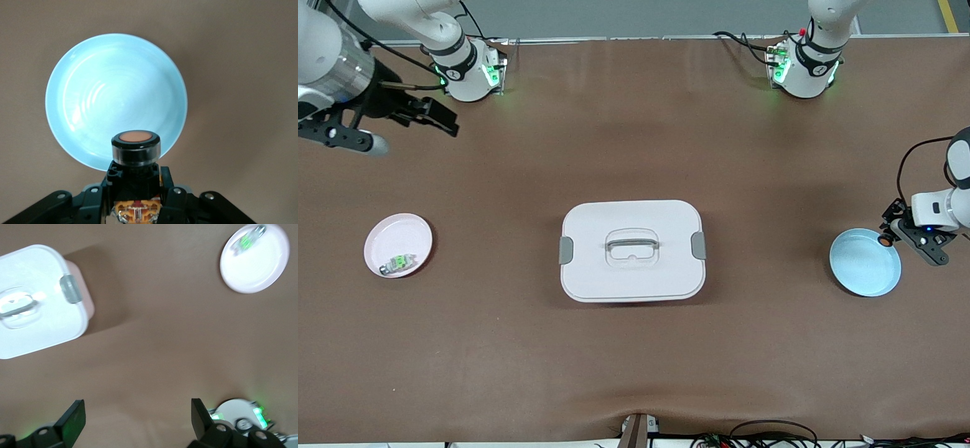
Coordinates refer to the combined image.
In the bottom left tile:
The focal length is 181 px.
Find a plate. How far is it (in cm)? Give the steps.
Pixel: (261, 265)
Edge pixels: (220, 259), (288, 259)
Span in pixels = 288 - 220 = 68 px
Real span ~ 18.9 cm
Depth = focal length * real span / span in pixels = 181 * 18.9 / 68 = 50.3 cm
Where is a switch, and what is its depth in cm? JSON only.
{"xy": [249, 237], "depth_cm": 48.6}
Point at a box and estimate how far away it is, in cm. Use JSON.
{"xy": [37, 303], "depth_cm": 45.0}
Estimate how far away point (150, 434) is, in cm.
77.2
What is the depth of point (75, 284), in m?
0.43
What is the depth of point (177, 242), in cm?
52.4
